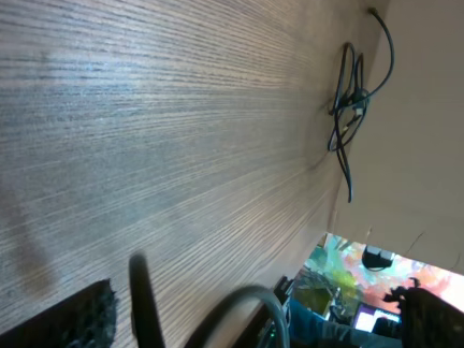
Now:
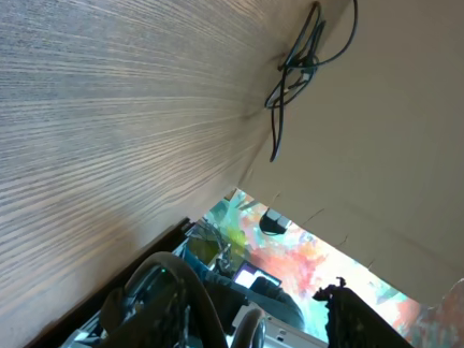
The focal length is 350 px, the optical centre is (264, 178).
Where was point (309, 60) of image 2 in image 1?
[358, 95]
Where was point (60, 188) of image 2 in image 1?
[161, 287]
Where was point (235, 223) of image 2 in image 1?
[339, 265]
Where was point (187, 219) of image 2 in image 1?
[284, 278]
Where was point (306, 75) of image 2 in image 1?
[359, 110]
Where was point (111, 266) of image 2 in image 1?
[223, 341]
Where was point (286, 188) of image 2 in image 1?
[376, 220]
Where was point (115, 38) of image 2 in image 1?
[172, 157]
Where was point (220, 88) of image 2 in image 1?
[277, 154]
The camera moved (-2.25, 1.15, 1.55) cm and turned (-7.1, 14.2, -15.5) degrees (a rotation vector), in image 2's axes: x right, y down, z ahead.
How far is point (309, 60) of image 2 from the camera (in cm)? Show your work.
Match in image 1: (358, 95)
Lens distortion: small
Corrected for the turn = (358, 95) rotated by (7.1, -14.2, 15.5) degrees = (296, 69)
Parallax in x = 296 - 309 = -13 px
Pixels from centre = 296 - 264 = 32 px
Depth = (focal length * move right - pixels from centre * move ahead) / parallax = (350 * (-2.25) - 32 * 1.55) / (-13) = (-787.5 - 49.6) / (-13) = -837.1 / (-13) = 64.4 cm
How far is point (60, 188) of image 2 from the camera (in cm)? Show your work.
Match in image 1: (161, 287)
Lens distortion: small
Corrected for the turn = (161, 287) rotated by (7.1, -14.2, 15.5) degrees = (39, 205)
Parallax in x = 39 - 60 = -21 px
Pixels from centre = 39 - 264 = -225 px
Depth = (focal length * move right - pixels from centre * move ahead) / parallax = (350 * (-2.25) - (-225) * 1.55) / (-21) = (-787.5 - (-348.75)) / (-21) = -438.75 / (-21) = 20.9 cm
